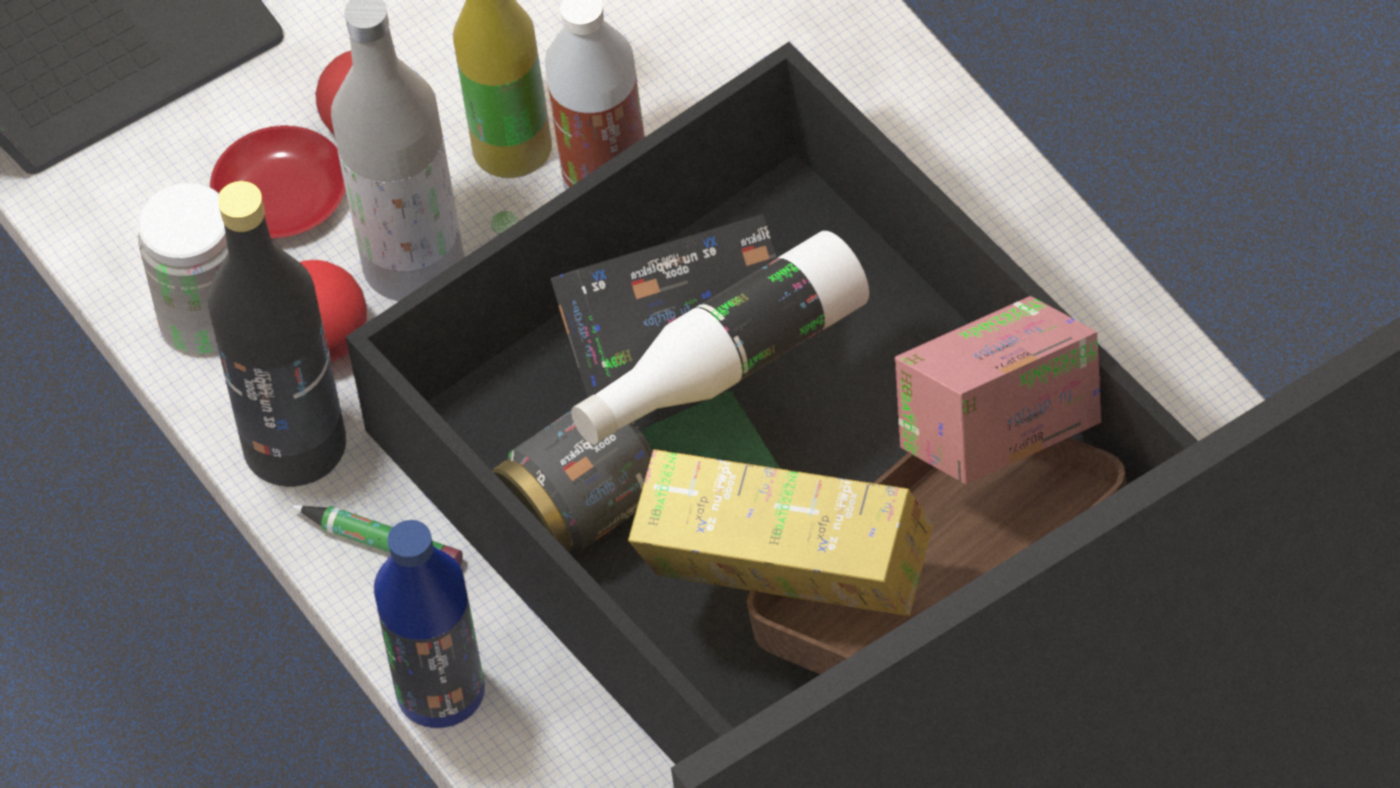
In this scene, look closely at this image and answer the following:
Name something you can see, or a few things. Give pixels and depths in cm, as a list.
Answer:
- jar (182,261): 466.9 cm
- coin (503,221): 481.2 cm

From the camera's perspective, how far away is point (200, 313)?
15.480ft

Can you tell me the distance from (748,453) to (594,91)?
0.940 feet

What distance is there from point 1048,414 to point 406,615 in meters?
0.472

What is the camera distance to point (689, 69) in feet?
16.013

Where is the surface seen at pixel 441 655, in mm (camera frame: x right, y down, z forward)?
(-178, 180, 4496)

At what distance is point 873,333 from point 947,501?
17.3 cm

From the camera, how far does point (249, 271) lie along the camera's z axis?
4.512 metres

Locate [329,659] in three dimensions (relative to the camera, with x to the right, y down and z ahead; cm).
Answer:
(-32.1, 23.0, 565.1)

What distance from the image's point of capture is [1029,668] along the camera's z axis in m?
4.063

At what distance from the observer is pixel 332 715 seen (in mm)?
5618

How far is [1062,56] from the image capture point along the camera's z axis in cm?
595.8

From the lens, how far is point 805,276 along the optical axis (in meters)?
4.590

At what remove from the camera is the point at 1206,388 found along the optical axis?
184.47 inches

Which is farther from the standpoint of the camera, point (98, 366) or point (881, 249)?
point (98, 366)

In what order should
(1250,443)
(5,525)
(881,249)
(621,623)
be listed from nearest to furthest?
(1250,443) → (621,623) → (881,249) → (5,525)

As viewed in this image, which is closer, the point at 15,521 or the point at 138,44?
the point at 138,44

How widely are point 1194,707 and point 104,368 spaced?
1832mm
